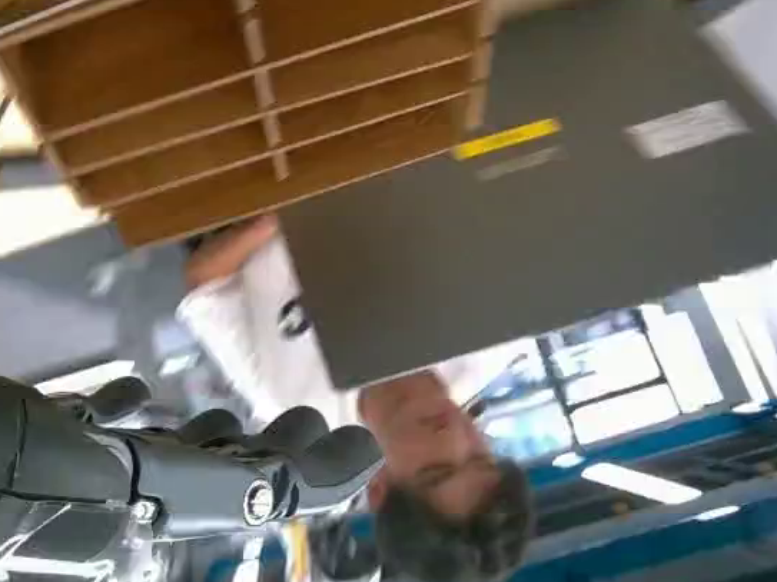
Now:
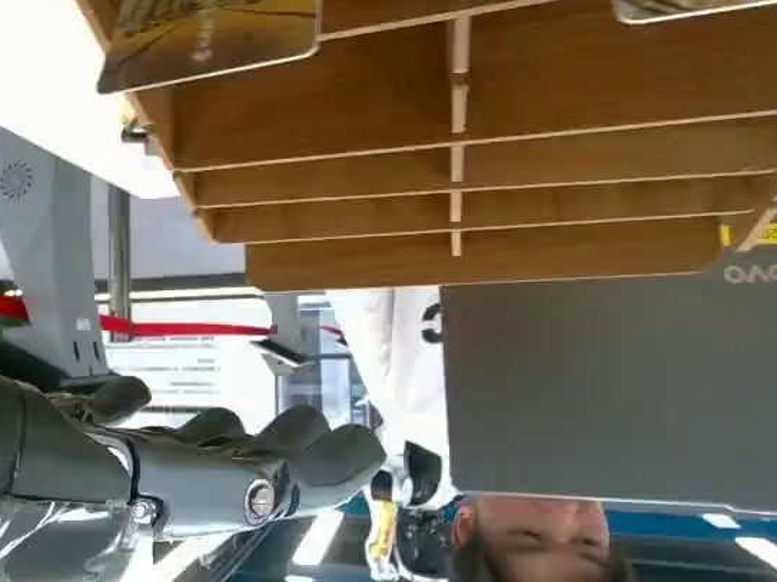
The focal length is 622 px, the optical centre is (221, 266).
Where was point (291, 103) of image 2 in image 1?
[128, 66]
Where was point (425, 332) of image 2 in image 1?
[287, 329]
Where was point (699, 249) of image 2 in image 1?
[443, 132]
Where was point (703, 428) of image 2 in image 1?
[493, 286]
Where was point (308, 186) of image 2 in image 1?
[155, 133]
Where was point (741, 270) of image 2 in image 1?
[488, 170]
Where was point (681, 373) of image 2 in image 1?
[469, 252]
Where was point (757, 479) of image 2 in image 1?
[536, 311]
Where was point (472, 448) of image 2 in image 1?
[338, 352]
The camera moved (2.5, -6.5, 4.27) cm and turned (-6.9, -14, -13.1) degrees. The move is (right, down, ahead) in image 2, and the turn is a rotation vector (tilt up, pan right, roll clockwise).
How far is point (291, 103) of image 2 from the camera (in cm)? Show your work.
Same point in image 1: (128, 66)
Lens distortion: small
With the camera's turn undone = (128, 66) rotated by (6.9, 14, 13.1) degrees = (338, -20)
Shift in y = -20 - 103 = -123 px
Pixels from centre = -20 - 266 = -286 px
Depth = (focal length * move down - pixels from centre * move ahead) / shift = (622 * (-6.5) - (-286) * 4.27) / (-123) = (-4043 - (-1221.22)) / (-123) = -2821.78 / (-123) = 22.9 cm
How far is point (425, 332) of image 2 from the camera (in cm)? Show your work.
Same point in image 1: (287, 329)
Lens distortion: small
With the camera's turn undone = (287, 329) rotated by (6.9, 14, 13.1) degrees = (437, 287)
Shift in y = 287 - 332 = -45 px
Pixels from centre = 287 - 266 = 21 px
Depth = (focal length * move down - pixels from centre * move ahead) / shift = (622 * (-6.5) - 21 * 4.27) / (-45) = (-4043 - 89.67) / (-45) = -4132.67 / (-45) = 91.8 cm
